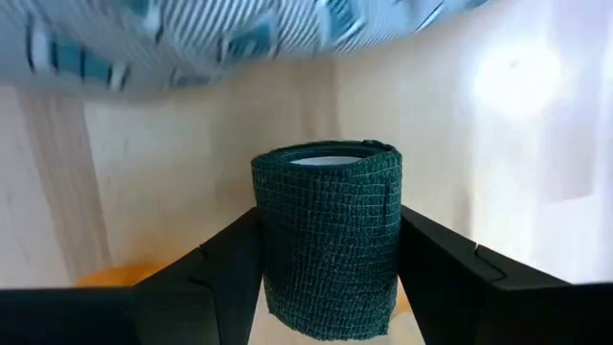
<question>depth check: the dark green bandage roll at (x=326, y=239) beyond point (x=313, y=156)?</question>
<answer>no</answer>
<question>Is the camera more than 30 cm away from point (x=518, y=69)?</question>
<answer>no</answer>
